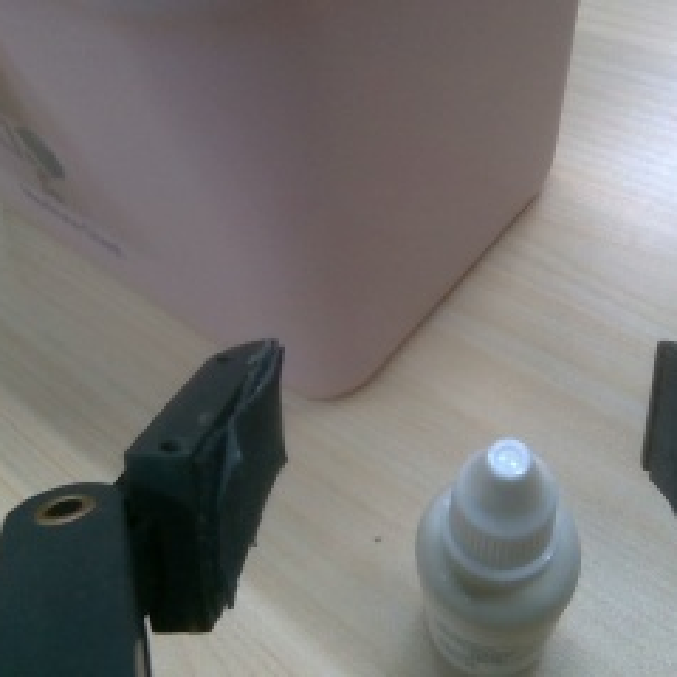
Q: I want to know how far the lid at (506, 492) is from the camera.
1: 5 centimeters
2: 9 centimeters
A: 2
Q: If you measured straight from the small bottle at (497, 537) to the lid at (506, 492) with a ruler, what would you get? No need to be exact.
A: 1 centimeter.
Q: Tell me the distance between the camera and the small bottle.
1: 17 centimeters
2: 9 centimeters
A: 2
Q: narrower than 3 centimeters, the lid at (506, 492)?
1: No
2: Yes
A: 2
